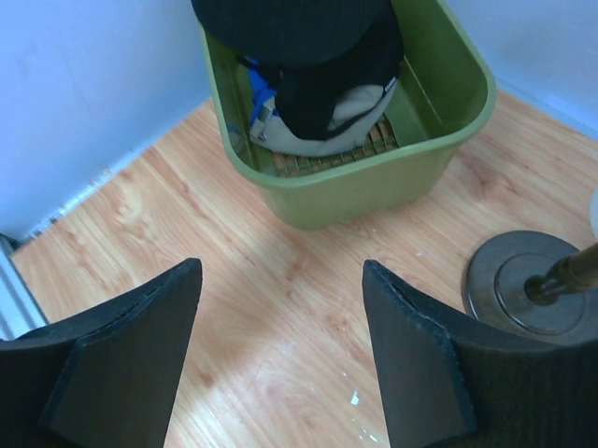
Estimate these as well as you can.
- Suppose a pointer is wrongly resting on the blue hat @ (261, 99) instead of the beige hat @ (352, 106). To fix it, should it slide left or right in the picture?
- Right
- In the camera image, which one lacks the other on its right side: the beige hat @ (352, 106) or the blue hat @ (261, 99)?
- The beige hat
